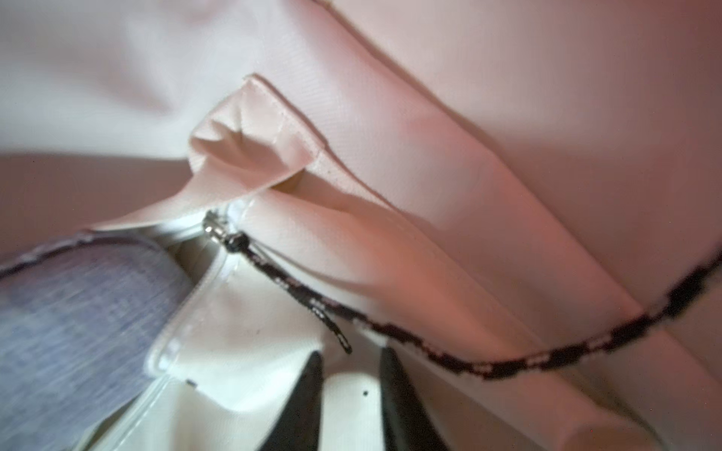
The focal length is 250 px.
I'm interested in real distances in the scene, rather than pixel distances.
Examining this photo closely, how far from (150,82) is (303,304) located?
0.094m

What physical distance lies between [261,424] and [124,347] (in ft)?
0.174

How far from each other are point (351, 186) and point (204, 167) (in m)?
0.048

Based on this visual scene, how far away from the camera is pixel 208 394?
93 mm

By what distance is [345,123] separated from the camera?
0.082 meters

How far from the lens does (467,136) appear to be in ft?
0.251

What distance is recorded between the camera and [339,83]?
81 mm

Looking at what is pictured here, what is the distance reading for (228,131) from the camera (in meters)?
0.088

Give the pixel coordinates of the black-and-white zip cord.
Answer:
[390,331]

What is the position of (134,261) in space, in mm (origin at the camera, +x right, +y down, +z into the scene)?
(-73, 14, 84)

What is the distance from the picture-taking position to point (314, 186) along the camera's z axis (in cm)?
8.8

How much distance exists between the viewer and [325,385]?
0.286 feet

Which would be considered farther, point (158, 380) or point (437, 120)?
point (158, 380)

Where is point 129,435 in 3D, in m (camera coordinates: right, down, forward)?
(-0.094, 0.086, 0.107)

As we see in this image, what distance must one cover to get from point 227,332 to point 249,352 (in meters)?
0.010

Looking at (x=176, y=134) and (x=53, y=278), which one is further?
(x=176, y=134)

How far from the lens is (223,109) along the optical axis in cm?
8.8

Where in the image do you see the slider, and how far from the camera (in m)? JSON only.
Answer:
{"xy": [217, 230], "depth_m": 0.086}
